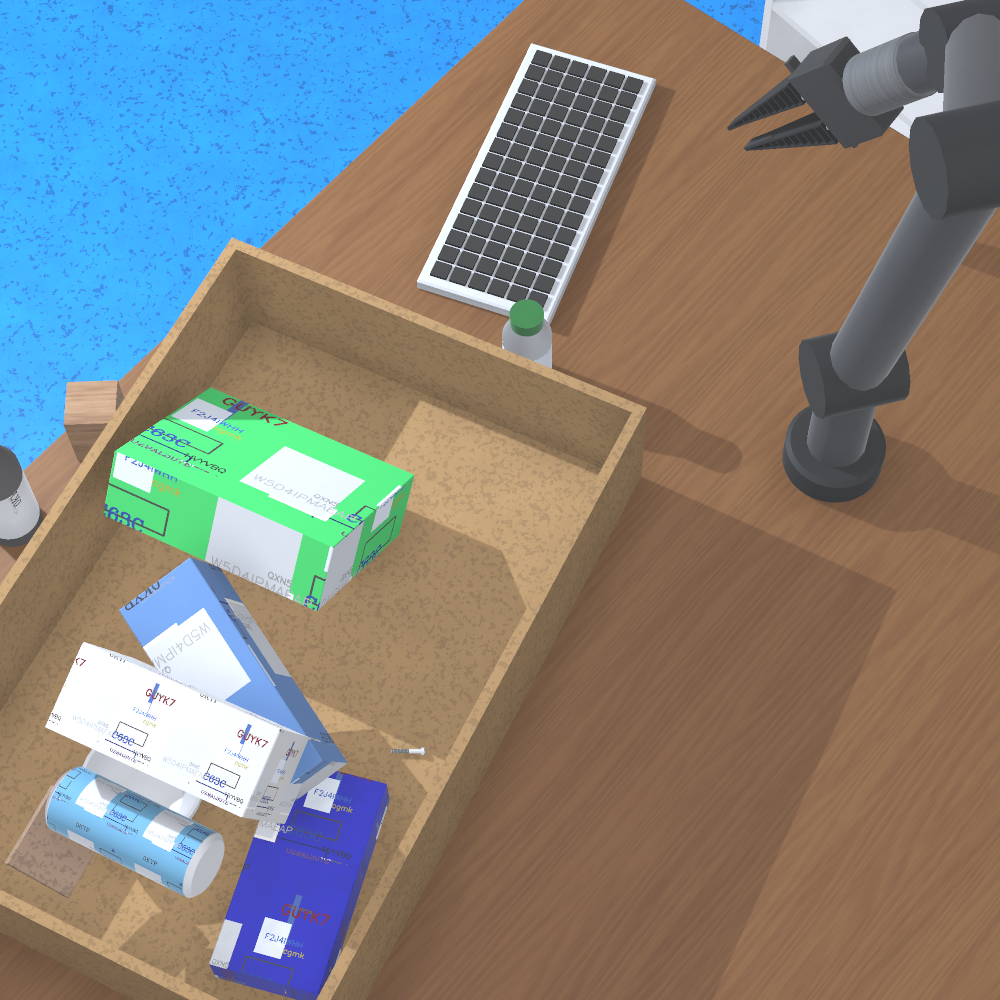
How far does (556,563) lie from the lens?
5.611 ft

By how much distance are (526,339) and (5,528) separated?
0.478 m

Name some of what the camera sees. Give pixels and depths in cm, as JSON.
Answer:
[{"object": "box", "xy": [258, 496], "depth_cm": 172.8}, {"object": "can", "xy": [134, 831], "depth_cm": 159.5}]

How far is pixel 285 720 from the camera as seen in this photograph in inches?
64.35

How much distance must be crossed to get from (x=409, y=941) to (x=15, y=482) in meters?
0.505

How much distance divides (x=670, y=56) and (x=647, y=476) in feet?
1.557

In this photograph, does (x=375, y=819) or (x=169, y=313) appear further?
(x=169, y=313)

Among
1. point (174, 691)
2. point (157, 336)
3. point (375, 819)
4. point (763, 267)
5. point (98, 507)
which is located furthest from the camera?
point (157, 336)

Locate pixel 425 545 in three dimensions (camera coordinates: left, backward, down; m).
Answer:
(0.065, -1.851, 0.040)

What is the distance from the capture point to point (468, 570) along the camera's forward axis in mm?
1839

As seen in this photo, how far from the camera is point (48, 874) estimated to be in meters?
1.653

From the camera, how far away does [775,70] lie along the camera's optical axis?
2.093 meters

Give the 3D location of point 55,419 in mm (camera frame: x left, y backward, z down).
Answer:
(628, -3000, -114)

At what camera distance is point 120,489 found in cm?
174.6

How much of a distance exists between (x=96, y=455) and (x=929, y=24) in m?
0.755

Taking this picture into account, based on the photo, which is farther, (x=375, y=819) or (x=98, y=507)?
(x=98, y=507)

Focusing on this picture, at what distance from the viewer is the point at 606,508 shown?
178.8 centimetres

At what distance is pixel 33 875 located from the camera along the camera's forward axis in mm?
1649
